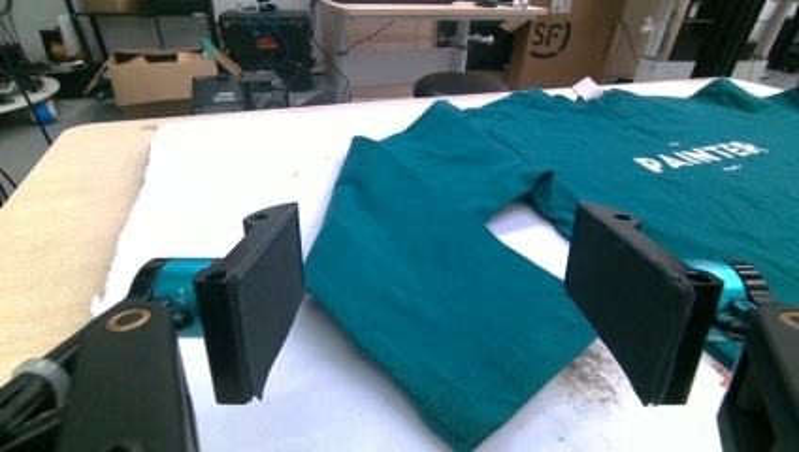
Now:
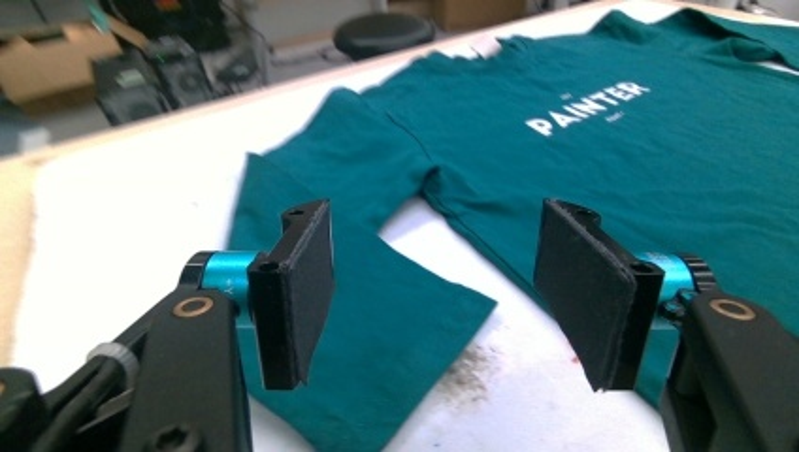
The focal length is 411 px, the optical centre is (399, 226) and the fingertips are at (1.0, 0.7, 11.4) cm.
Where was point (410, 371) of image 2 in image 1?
[527, 354]
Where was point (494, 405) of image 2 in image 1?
[626, 410]
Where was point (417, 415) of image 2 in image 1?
[536, 402]
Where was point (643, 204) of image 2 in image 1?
[782, 247]
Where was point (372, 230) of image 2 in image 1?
[479, 220]
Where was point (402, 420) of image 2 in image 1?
[521, 402]
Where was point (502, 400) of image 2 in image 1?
[636, 407]
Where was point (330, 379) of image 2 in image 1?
[438, 346]
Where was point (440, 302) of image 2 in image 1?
[554, 296]
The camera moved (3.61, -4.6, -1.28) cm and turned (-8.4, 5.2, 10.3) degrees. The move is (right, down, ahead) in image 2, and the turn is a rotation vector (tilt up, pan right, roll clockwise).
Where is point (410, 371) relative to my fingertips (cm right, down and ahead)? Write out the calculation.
Match in image 1: (527, 354)
Lens distortion: small
With the camera's turn undone = (527, 354) rotated by (8.4, -5.2, -10.3) degrees = (498, 268)
Parallax in y = 268 - 371 = -103 px
Pixels from centre = 268 - 226 = 42 px
Depth = (focal length × move down - pixels from centre × move ahead) / parallax = (411 × (-4.6) - 42 × (-1.28)) / (-103) = (-1890.6 - (-53.76)) / (-103) = -1836.84 / (-103) = 17.8 cm
Right of the camera = (x - centre x) × depth / focal length = (410 - 399) × 17.8 / 411 = 0.5 cm
Down from the camera = (y - centre y) × depth / focal length = (371 - 226) × 17.8 / 411 = 6.3 cm
From the fingertips = (right, down, depth) - fingertips = (0.5, 6.3, 17.8) - (1.0, 0.7, 11.4) = (-0.5, 5.6, 6.4) cm
Between the fingers? no
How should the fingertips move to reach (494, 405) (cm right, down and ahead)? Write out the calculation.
Match in image 1: (626, 410)
Lens distortion: small
With the camera's turn undone = (626, 410) rotated by (8.4, -5.2, -10.3) degrees = (592, 300)
Parallax in y = 300 - 405 = -105 px
Pixels from centre = 300 - 226 = 74 px
Depth = (focal length × move down - pixels from centre × move ahead) / parallax = (411 × (-4.6) - 74 × (-1.28)) / (-105) = (-1890.6 - (-94.72)) / (-105) = -1795.88 / (-105) = 17.1 cm
Right of the camera ≈ 4.0 cm
Down from the camera ≈ 7.6 cm
From the fingertips = (right, down, depth) - fingertips = (4.0, 7.6, 17.1) - (1.0, 0.7, 11.4) = (3.0, 6.9, 5.7) cm
Between the fingers? no
